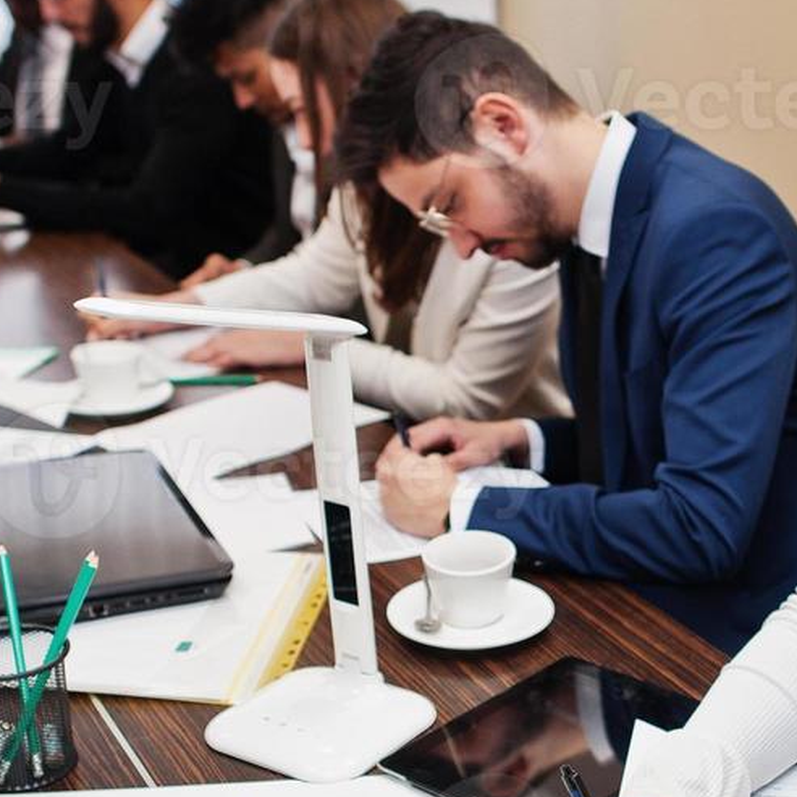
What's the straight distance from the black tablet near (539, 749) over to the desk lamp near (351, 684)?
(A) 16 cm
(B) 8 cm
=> A
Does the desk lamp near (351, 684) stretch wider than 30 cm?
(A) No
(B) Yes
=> A
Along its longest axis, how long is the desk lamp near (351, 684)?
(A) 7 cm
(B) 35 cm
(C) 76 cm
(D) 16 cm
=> B
